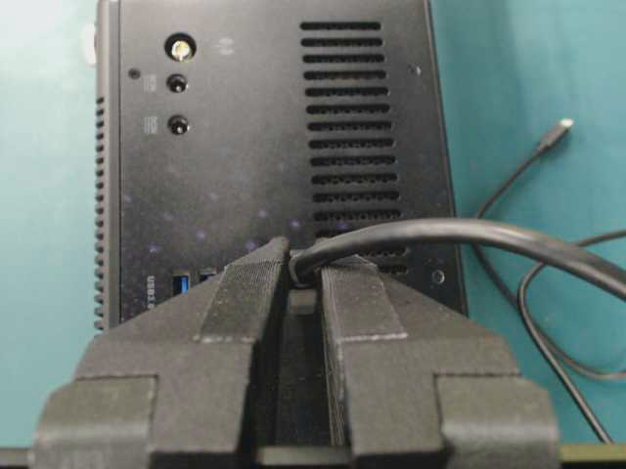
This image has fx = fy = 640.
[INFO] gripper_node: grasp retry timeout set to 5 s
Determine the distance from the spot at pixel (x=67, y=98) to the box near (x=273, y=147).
9.1 in.
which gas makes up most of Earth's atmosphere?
Nitrogen
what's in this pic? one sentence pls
A robot gripper holds a black cable in front of a black electronics enclosure with vent slots and blue USB ports, on a teal surface.
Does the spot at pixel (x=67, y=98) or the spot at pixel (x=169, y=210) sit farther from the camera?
The spot at pixel (x=67, y=98).
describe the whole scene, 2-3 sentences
Two dark gripper jaws reach in from the bottom and pinch the end of a thick black cable. Behind them is a black metal enclosure with rows of vent slots, a few round connectors and blue USB ports. It sits on a teal surface, with another thin black cable lying loose on the right.
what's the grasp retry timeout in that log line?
The grasp retry timeout is 5 s.
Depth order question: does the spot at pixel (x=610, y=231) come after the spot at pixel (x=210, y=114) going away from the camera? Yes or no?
Yes.
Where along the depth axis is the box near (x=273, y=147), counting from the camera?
8.5 in.
